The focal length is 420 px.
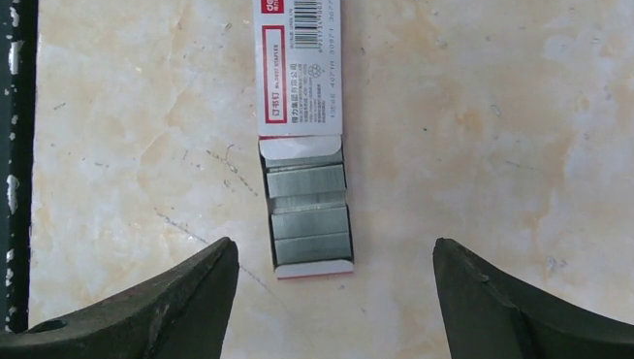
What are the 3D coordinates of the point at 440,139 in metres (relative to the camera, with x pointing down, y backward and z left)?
(-0.020, -0.203, -0.061)

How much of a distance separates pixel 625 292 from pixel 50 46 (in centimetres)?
31.4

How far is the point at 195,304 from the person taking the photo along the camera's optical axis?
107 millimetres

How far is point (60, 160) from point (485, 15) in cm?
21.5

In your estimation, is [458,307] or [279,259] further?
[279,259]

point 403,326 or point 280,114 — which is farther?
point 403,326

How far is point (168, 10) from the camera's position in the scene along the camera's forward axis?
0.201 m

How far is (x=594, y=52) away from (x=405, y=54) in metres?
0.094

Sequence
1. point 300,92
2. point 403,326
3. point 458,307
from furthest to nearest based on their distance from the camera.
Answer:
1. point 403,326
2. point 300,92
3. point 458,307

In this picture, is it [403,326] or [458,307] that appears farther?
[403,326]

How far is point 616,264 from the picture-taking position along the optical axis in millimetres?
208

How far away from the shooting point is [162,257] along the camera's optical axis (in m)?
0.215

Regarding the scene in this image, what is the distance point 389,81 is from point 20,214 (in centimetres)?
19.1

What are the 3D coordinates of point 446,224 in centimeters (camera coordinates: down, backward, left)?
(2.3, -20.9, -6.6)

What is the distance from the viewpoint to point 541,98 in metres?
0.199

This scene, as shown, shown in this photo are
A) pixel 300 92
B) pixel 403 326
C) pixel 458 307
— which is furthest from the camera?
pixel 403 326

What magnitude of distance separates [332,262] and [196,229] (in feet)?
0.230

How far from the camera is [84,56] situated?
0.670 feet

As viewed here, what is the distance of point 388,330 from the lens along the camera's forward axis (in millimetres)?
216

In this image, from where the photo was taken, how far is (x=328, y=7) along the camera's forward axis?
187 mm

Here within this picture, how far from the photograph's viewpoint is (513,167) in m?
0.204

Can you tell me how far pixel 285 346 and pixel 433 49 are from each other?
0.168 meters

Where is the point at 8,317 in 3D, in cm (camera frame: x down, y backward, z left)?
(7.0, -22.0, 15.5)
